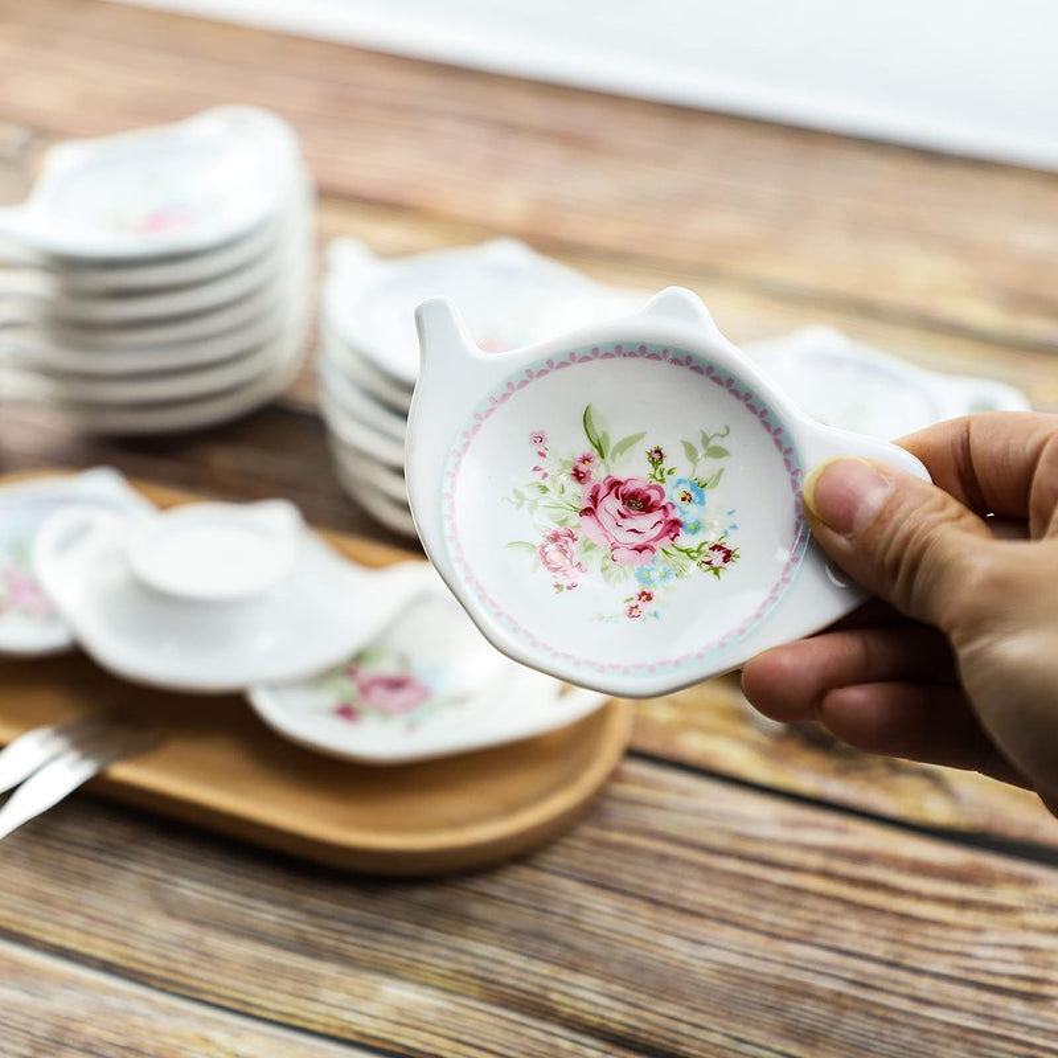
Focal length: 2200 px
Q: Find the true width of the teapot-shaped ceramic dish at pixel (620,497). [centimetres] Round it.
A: 10 centimetres
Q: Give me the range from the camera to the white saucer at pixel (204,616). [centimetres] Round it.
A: 57 centimetres
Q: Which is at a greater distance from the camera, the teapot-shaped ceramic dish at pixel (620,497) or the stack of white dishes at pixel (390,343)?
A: the stack of white dishes
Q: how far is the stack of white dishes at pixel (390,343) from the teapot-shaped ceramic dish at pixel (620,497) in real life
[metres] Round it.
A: 0.19 metres
